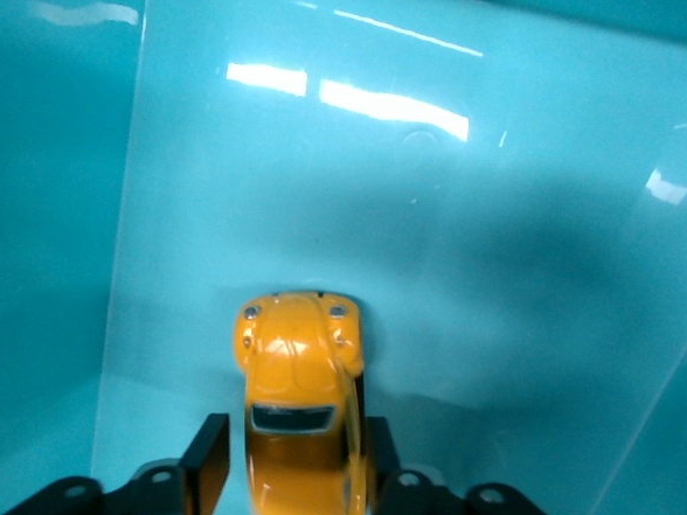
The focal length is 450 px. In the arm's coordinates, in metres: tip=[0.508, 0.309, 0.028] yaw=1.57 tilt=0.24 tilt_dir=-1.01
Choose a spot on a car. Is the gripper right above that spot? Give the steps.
Car: at (297, 408)
Going straight down, the gripper lands at: (296, 456)
Error right in the picture ≈ 0.005 m
Error up in the picture ≈ 0.025 m
Picture right, in the arm's axes = (cos(yaw), sin(yaw)) = (cos(1.57), sin(1.57)) = (0.001, 1.000)
Picture up, in the arm's axes = (-sin(yaw), cos(yaw)) = (-1.000, 0.001)
Move = error right × picture right + error up × picture up = 0.005 × (0.001, 1.000) + 0.025 × (-1.000, 0.001) = (-0.025, 0.005) m
Goal = tip + move = (0.508, 0.309) + (-0.025, 0.005) = (0.483, 0.314) m
Length of the move = √((-0.025)² + 0.005²) = 0.025 m
Lined up (within 0.02 m)? 0.025 ≥ 0.02, so no
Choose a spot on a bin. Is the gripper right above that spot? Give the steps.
Bin: at (41, 232)
Going straight down, the gripper lands at: (296, 456)
Error right in the picture ≈ -0.082 m
Error up in the picture ≈ 0.083 m
Picture right, in the arm's axes = (cos(yaw), sin(yaw)) = (cos(1.57), sin(1.57)) = (0.001, 1.000)
Picture up, in the arm's axes = (-sin(yaw), cos(yaw)) = (-1.000, 0.001)
Move = error right × picture right + error up × picture up = -0.082 × (0.001, 1.000) + 0.083 × (-1.000, 0.001) = (-0.083, -0.082) m
Goal = tip + move = (0.508, 0.309) + (-0.083, -0.082) = (0.425, 0.227) m
Length of the move = √((-0.083)² + (-0.082)²) = 0.117 m
Lined up (within 0.02 m)? 0.117 ≥ 0.02, so no
